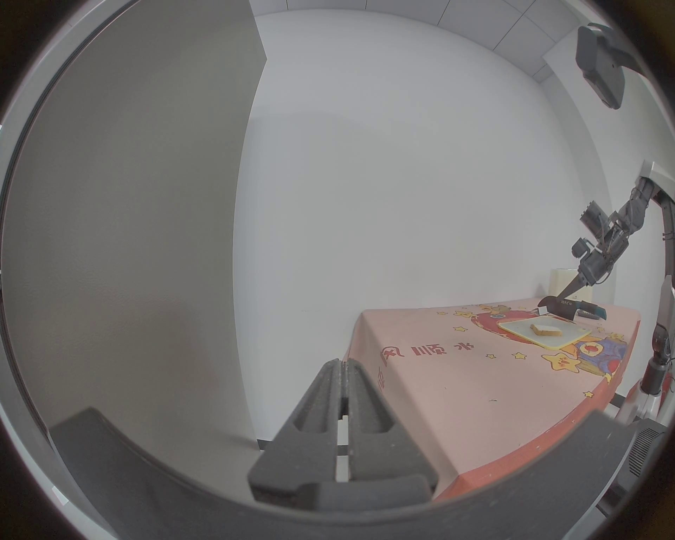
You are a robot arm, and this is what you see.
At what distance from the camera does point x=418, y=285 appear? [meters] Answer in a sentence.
From the lens, point x=418, y=285 is about 0.650 meters away.
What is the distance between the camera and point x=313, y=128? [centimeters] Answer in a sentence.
Point x=313, y=128 is at a depth of 61.2 centimeters.
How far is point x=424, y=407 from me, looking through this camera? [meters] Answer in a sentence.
The depth of point x=424, y=407 is 0.175 meters.
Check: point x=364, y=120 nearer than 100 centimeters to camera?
Yep.
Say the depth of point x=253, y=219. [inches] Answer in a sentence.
Point x=253, y=219 lies at roughly 24.5 inches from the camera.
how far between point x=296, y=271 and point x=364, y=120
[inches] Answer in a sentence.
In the real scene, point x=296, y=271 and point x=364, y=120 are separated by 26.1 inches, point to point.
